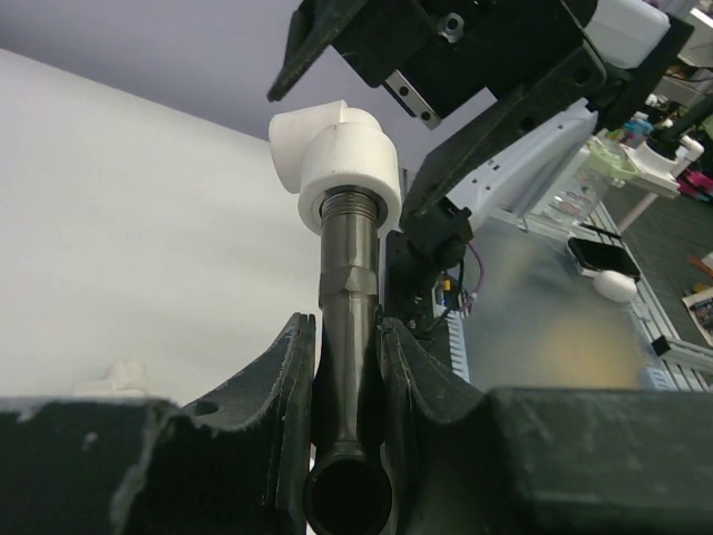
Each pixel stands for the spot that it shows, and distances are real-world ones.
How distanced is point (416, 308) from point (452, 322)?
6.2 centimetres

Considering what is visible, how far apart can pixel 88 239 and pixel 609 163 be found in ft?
2.892

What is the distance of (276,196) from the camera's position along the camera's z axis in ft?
2.203

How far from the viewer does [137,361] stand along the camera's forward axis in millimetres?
394

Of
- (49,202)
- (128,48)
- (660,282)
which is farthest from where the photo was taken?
(660,282)

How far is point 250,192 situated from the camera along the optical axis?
657mm

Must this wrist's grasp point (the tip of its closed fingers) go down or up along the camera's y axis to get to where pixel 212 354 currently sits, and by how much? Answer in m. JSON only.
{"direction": "down", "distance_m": 0.071}

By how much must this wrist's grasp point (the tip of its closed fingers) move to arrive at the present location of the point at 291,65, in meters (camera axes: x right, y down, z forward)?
(-0.025, -0.107, 0.039)

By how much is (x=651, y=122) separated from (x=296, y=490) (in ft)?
4.751

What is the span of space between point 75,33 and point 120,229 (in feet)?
1.430

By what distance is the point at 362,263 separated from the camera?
0.137 meters

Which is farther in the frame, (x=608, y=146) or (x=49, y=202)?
(x=608, y=146)

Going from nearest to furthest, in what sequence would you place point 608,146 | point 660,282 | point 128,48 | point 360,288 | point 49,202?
point 360,288, point 49,202, point 128,48, point 608,146, point 660,282

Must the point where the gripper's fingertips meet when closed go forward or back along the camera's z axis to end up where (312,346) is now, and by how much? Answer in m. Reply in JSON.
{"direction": "back", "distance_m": 0.021}

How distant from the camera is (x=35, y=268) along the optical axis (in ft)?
1.483

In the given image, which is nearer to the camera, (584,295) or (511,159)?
(511,159)

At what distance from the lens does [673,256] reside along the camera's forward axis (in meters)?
2.952

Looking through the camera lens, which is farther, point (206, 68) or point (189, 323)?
point (206, 68)

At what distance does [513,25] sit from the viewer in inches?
8.38

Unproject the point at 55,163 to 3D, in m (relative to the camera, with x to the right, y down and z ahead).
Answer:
(-0.391, -0.138, 0.559)

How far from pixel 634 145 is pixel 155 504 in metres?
1.498

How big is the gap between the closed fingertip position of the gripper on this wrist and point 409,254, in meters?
0.444

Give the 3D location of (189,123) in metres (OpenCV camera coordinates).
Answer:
(-0.279, -0.244, 0.725)

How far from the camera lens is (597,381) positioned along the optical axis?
0.638 meters

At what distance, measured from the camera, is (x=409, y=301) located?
0.599 metres

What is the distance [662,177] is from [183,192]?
1.282m

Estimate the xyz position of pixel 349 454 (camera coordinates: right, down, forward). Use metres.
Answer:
(-0.002, 0.043, 0.101)
